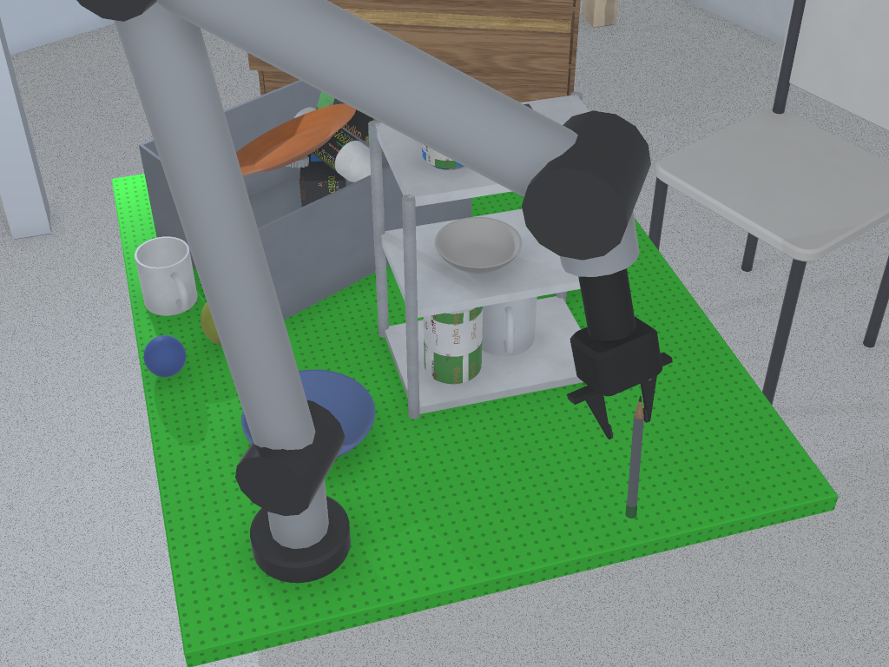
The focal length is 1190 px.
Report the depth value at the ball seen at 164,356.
1.60 m
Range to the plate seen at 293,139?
1.84 m
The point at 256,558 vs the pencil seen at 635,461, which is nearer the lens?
the pencil seen at 635,461
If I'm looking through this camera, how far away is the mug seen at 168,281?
1.70 m
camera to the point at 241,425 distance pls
1.51 m
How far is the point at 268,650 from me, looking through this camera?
2.20 m
